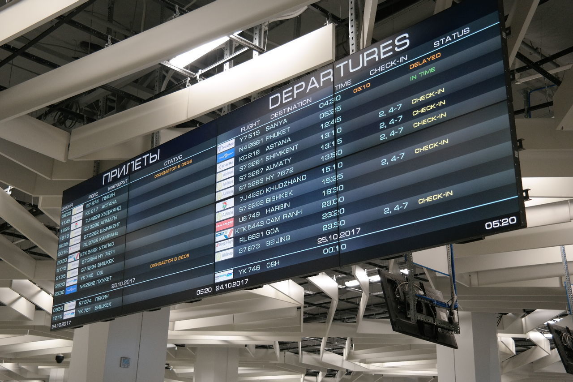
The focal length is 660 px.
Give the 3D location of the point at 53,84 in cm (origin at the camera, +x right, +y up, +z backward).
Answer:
(-246, 112, -700)

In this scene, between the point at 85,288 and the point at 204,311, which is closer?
the point at 85,288

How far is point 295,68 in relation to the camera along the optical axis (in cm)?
629

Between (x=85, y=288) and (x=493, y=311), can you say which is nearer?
(x=85, y=288)

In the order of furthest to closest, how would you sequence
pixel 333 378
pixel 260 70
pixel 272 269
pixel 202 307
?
pixel 333 378 > pixel 202 307 > pixel 260 70 > pixel 272 269

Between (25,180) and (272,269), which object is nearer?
(272,269)

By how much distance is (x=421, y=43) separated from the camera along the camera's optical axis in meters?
5.09

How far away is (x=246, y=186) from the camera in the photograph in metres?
6.11

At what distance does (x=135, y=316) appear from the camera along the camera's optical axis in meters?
9.81

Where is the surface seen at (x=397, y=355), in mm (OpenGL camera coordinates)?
(4015, -5971, -24000)

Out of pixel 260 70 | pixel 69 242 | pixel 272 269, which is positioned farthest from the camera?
pixel 69 242

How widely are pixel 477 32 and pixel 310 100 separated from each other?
159cm

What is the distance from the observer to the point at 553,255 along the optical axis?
39.6 feet

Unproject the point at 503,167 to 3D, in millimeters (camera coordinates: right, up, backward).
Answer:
(1406, 151, -4293)

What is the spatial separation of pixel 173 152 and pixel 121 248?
121 centimetres

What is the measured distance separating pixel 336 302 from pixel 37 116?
837 cm

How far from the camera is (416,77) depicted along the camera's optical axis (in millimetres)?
5039

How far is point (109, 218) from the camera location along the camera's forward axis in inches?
299

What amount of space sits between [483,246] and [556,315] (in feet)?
25.3

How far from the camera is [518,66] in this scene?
993cm

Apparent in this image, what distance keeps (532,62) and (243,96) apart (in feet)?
14.5

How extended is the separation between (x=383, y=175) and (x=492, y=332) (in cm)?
1193

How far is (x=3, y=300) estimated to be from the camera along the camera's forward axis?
1670cm
